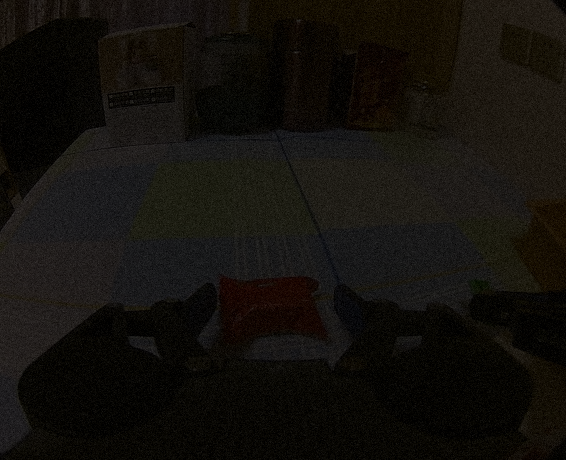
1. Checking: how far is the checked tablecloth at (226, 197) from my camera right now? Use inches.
10.7 in
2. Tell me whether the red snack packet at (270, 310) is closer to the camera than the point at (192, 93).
yes
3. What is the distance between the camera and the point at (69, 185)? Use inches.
10.7 in
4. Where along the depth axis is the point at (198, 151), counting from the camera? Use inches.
13.8 in
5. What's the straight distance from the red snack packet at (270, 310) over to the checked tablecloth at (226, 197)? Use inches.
6.1 in
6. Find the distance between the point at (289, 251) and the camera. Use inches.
8.7 in
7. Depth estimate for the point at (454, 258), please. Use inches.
8.6 in
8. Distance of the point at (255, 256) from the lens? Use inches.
8.4 in
